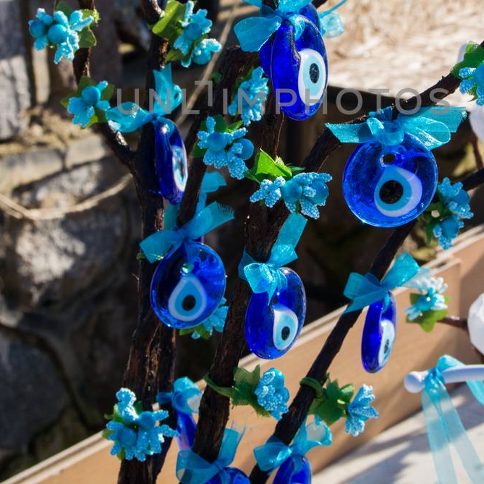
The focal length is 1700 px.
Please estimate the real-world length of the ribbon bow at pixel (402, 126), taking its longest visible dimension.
~6.2 centimeters
